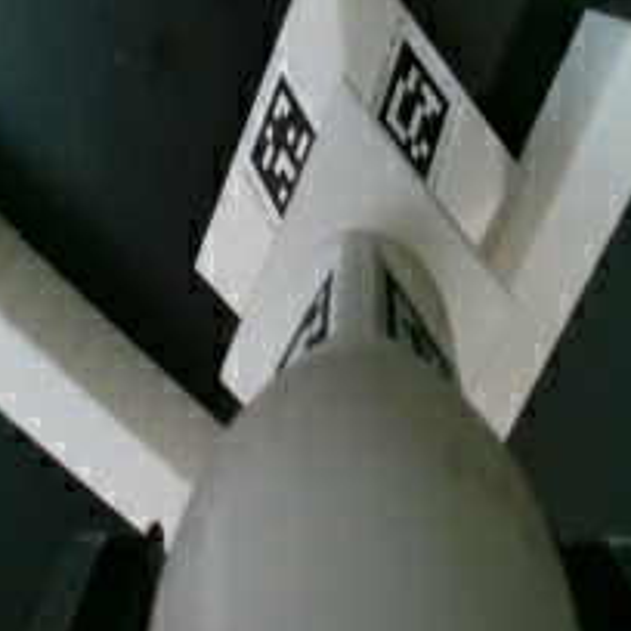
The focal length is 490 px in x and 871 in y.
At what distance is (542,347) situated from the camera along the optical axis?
0.546 feet

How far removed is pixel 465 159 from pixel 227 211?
8.7 centimetres

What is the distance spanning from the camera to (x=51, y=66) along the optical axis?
0.177 metres

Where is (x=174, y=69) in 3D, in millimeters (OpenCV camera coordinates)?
(-51, -50, 177)

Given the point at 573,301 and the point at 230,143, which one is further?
the point at 230,143

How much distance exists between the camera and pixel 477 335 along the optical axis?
5.10 inches

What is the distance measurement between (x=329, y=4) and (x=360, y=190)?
0.173 feet

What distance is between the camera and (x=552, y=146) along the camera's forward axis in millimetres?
164

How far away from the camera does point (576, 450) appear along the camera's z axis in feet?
0.697

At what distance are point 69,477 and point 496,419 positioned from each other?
0.180m

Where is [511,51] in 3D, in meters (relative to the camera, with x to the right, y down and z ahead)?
(0.070, -0.053, 0.174)

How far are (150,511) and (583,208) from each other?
0.160 meters

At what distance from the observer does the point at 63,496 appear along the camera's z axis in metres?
0.220

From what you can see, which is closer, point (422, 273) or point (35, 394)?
point (422, 273)

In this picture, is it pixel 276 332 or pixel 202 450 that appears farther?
pixel 202 450

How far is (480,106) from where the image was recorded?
17.8 cm

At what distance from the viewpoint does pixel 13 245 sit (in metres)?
0.177

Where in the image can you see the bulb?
[354,499]
